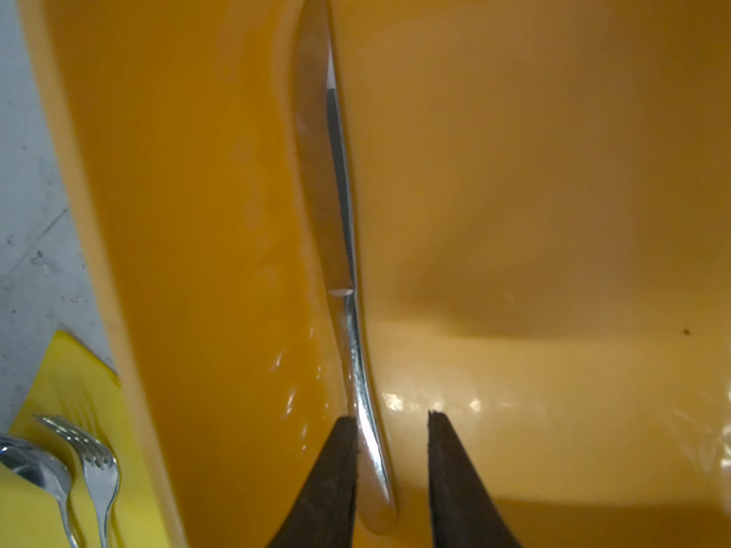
**Question:** Is `depth(the fork at (97,460)) - depth(the knife at (319,130))` negative or positive?
**Answer:** positive

**Question:** If this were one lens of a stereo pair, which would show the larger disparity between left and right images: the knife at (319,130) or the fork at (97,460)?
**Answer:** the knife

**Question:** If a vertical line is drawn on the image halfway between the spoon at (15,452) and the knife at (319,130), is the knife at (319,130) to its right or left?
**Answer:** right

**Question:** Told to pick the object farther left in the photo, which should the robot choose: the knife at (319,130) or the fork at (97,460)?
**Answer:** the fork

**Question:** Should the camera pan right to bring the spoon at (15,452) to the centre of the shot?
**Answer:** no

